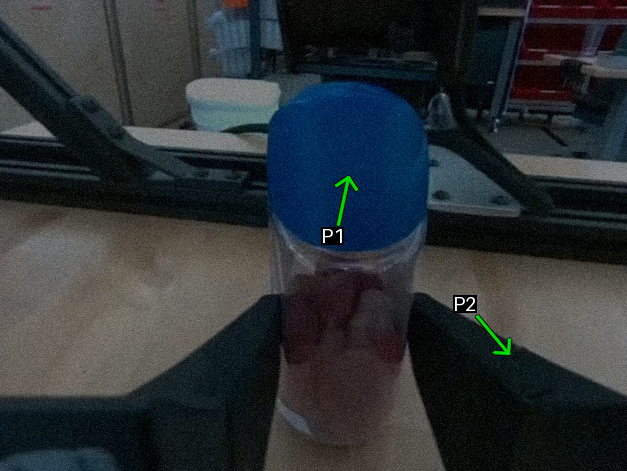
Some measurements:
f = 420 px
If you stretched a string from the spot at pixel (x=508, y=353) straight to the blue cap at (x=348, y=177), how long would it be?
About 4.2 cm apart.

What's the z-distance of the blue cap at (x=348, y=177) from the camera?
About 8.2 cm.

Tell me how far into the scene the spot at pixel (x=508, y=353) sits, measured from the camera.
About 7.2 cm.

